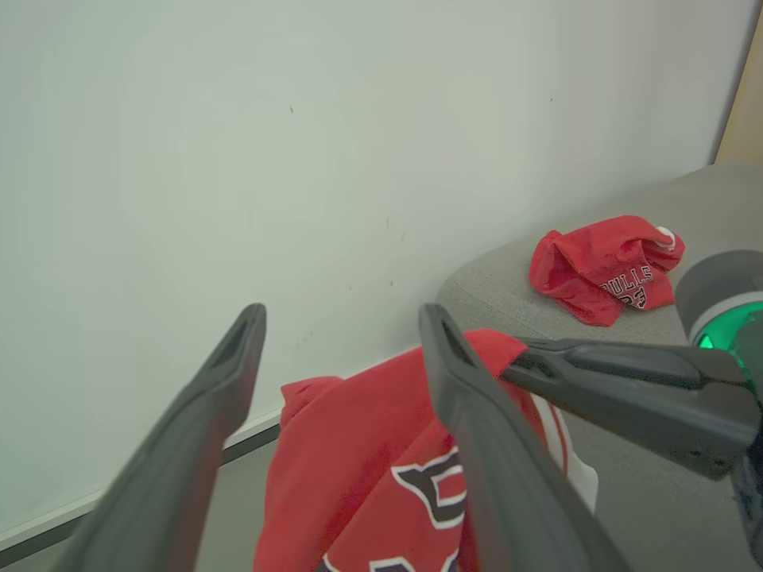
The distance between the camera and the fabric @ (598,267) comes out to 45.5 centimetres.
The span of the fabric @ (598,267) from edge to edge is 12.0 centimetres.
